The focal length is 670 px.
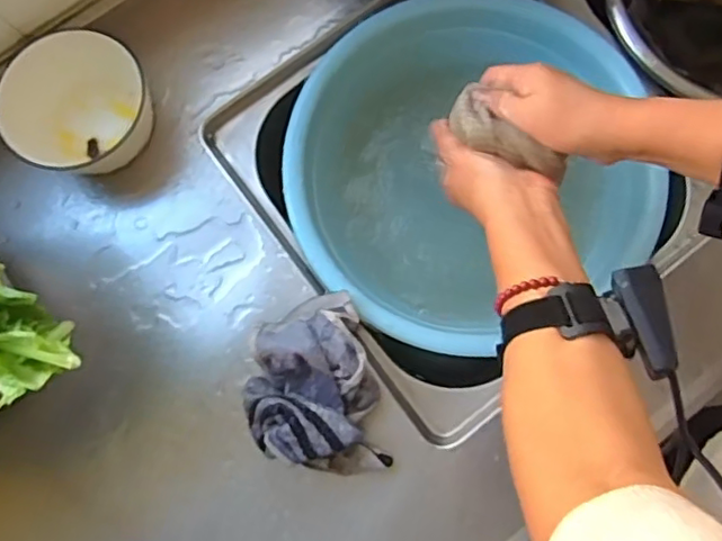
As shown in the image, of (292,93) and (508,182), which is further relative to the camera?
(292,93)

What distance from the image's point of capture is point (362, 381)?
55.4 centimetres

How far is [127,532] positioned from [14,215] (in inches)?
11.72

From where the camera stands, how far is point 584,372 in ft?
1.275

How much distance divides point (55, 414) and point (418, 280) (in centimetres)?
34.0

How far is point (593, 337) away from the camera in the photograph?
404 millimetres

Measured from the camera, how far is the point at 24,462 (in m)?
0.577

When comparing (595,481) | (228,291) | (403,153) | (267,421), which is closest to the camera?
(595,481)

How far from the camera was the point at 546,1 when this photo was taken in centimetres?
63.5

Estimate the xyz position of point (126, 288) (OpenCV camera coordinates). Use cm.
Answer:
(-20.5, 1.5, 60.3)

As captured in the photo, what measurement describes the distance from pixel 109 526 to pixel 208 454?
94mm

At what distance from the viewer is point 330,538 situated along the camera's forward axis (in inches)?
22.35

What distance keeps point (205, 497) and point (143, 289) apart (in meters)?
0.183

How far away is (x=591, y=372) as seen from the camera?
0.390m

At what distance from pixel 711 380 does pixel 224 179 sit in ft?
1.504

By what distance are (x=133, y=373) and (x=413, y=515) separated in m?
0.265

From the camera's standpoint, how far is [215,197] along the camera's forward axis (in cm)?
61.8

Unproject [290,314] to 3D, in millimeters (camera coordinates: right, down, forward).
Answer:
(-61, 37, 591)

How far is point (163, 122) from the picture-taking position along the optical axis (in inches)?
25.11

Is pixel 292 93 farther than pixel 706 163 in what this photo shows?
Yes

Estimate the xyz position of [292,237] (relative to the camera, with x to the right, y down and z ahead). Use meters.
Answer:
(-0.062, -0.031, 0.616)

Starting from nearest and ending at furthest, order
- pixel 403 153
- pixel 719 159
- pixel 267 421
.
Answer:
pixel 719 159 < pixel 267 421 < pixel 403 153

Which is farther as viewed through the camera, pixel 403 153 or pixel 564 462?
pixel 403 153
